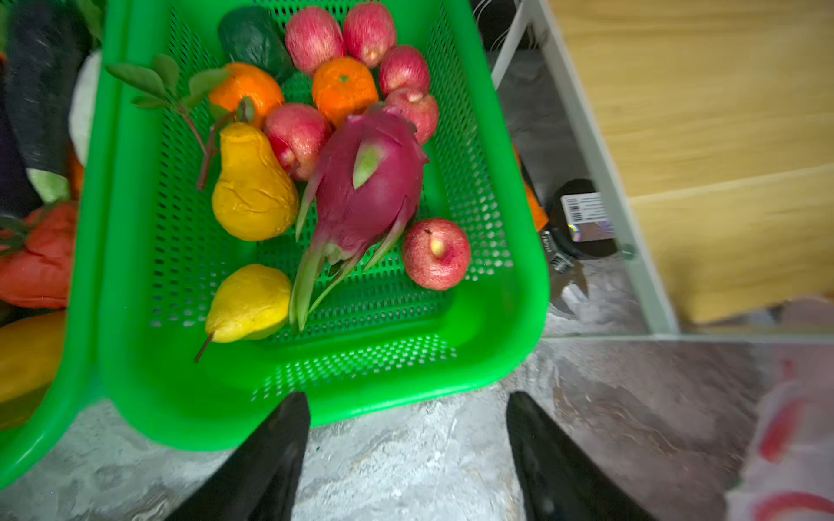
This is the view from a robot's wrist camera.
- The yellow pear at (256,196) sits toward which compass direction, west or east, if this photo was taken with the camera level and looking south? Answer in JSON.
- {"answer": "east"}
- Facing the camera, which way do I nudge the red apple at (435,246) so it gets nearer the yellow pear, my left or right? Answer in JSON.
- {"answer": "right"}
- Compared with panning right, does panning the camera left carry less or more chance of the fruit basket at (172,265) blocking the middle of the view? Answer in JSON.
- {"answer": "more"}
